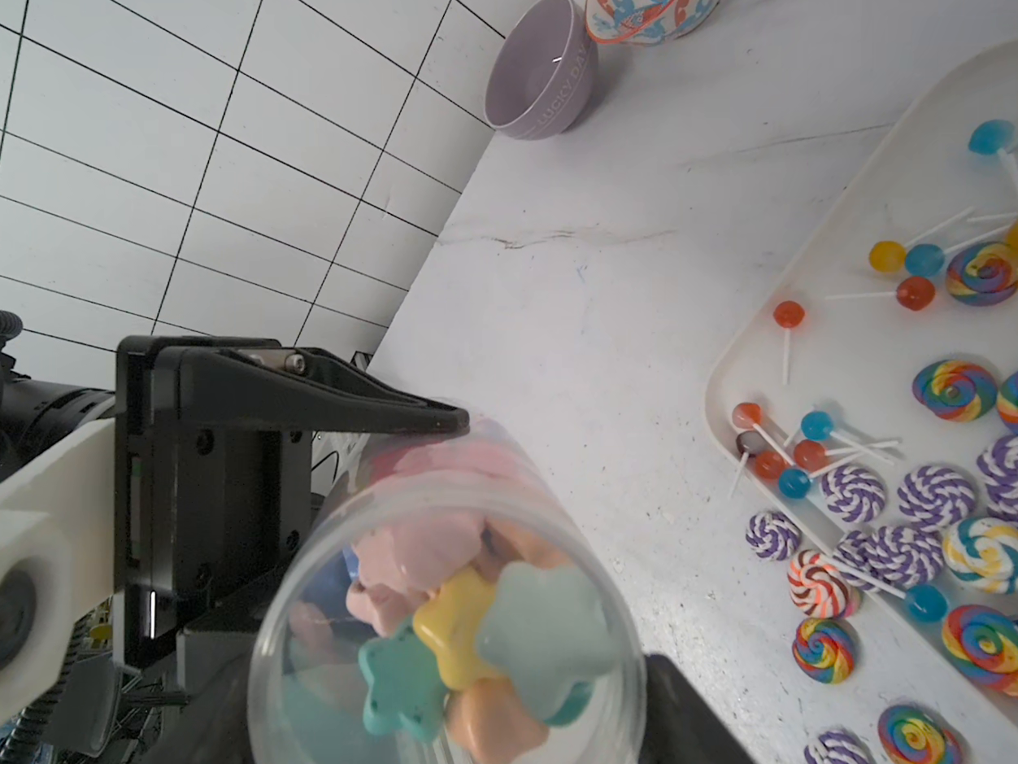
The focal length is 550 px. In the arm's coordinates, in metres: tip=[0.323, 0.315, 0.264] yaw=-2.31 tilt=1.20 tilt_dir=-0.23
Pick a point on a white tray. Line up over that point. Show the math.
White tray: at (863, 345)
Going straight down, the gripper lands at: (472, 685)
Gap right in the picture ≈ 0.031 m
Gap up in the picture ≈ 0.142 m
Picture right, in the arm's axes = (cos(yaw), sin(yaw)) = (cos(-2.31), sin(-2.31)) = (-0.674, -0.739)
Picture up, in the arm's axes = (-sin(yaw), cos(yaw)) = (0.739, -0.674)
Move = gap right · picture right + gap up · picture up = 0.031 · (-0.674, -0.739) + 0.142 · (0.739, -0.674) = (0.084, -0.119) m
Goal = tip + move = (0.323, 0.315) + (0.084, -0.119) = (0.407, 0.196) m
Length of the move = √(0.084² + (-0.119)²) = 0.146 m
Already lined up (within 0.02 m)? 0.146 ≥ 0.02, so no
